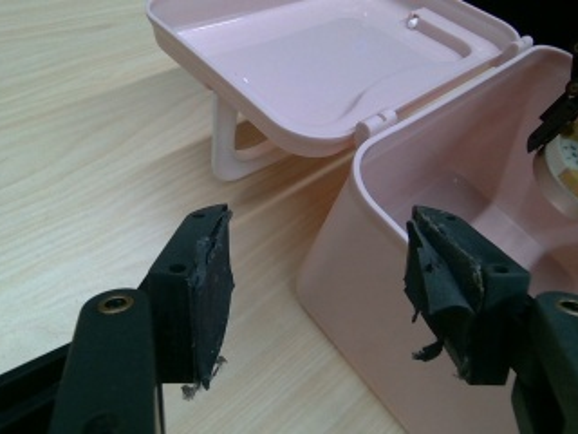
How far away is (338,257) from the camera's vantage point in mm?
195

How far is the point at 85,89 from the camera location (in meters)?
0.317

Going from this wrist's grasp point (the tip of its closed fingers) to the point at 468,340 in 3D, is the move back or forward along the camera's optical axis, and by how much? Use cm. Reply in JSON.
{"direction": "back", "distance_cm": 3.9}

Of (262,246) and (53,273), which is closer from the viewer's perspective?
(53,273)

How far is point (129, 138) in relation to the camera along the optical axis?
0.985 ft

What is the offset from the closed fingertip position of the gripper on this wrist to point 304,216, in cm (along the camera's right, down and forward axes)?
(0.3, -0.8, 18.4)

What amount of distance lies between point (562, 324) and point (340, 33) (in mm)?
272

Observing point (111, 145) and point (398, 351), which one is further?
point (111, 145)

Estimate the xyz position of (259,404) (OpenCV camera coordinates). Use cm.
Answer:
(-1.7, 10.6, 22.2)

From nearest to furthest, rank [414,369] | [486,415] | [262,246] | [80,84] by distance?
1. [486,415]
2. [414,369]
3. [262,246]
4. [80,84]

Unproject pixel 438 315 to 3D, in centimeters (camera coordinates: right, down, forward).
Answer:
(3.1, 2.1, 8.2)

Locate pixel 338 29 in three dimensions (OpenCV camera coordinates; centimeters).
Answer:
(3.7, -13.9, 29.0)

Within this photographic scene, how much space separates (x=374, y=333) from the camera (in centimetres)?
20.2

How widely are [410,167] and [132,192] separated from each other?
193 mm

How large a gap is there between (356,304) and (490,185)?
209 millimetres

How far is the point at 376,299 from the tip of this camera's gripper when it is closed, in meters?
0.085

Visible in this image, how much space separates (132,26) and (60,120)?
135mm

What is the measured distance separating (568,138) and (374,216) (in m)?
0.172

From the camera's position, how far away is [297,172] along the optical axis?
31.9cm

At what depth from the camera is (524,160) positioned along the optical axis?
0.309 metres

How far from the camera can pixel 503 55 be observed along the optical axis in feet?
0.864

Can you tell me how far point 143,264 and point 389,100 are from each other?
0.180 m

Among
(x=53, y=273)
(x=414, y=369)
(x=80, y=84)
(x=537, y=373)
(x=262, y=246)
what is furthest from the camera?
(x=80, y=84)

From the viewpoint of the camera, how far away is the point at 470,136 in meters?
0.302

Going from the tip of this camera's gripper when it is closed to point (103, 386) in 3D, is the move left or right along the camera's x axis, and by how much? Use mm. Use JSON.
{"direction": "left", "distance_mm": 34}

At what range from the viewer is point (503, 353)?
0.244 ft

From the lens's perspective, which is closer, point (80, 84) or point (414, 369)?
point (414, 369)
